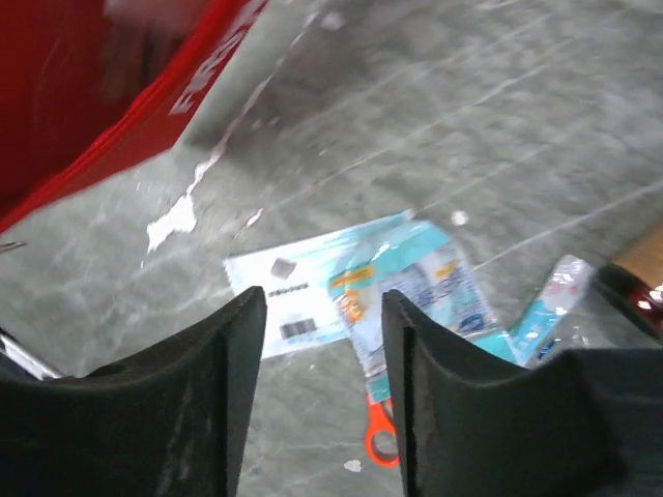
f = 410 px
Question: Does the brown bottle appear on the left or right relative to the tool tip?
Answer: right

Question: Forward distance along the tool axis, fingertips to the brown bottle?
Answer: 1.7 cm

